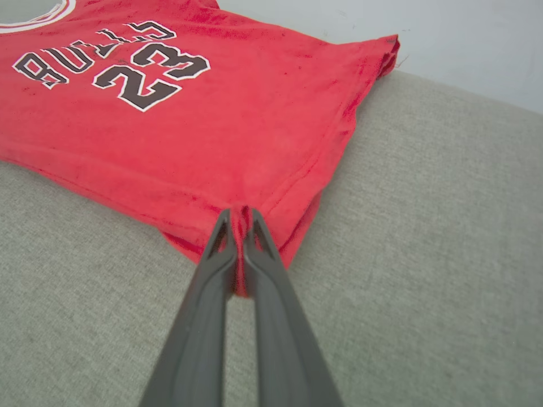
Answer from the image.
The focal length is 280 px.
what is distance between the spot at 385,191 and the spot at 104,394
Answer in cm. 19.1 centimetres
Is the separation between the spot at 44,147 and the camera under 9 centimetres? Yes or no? No
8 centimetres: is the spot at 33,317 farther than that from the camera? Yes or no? Yes
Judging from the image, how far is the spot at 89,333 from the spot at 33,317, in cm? 3.4 centimetres
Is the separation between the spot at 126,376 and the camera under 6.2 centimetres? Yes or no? No
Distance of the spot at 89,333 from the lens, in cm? 12.7 centimetres
